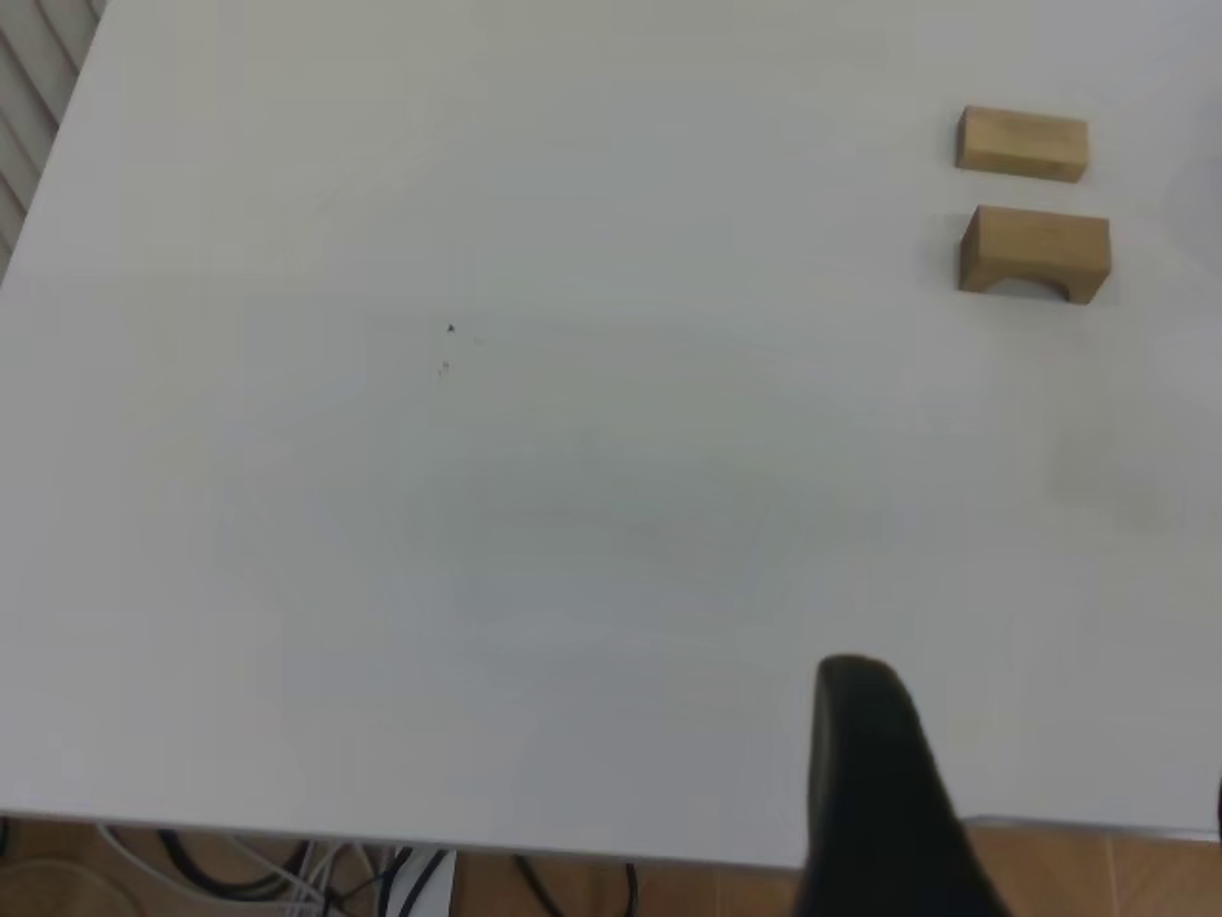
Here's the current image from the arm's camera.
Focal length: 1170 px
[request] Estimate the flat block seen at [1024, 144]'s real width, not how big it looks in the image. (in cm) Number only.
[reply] 3.0
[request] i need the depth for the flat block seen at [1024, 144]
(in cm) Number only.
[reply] 57.5
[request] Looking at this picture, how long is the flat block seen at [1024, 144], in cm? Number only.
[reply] 6.2
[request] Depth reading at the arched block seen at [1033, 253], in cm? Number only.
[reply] 52.7
